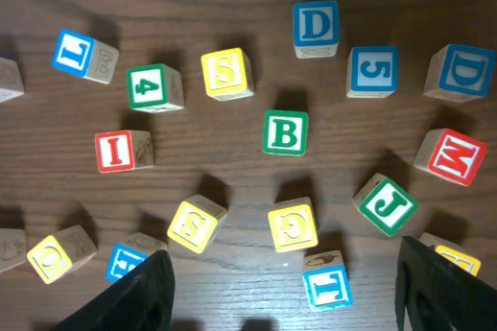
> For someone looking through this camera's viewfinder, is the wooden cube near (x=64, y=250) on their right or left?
left
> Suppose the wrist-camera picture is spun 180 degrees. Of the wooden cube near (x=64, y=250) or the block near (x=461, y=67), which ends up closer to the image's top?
the wooden cube
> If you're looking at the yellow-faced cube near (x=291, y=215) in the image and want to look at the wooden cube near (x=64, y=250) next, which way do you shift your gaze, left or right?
left
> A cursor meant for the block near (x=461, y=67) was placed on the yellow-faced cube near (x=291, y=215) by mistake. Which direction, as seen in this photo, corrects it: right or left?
right
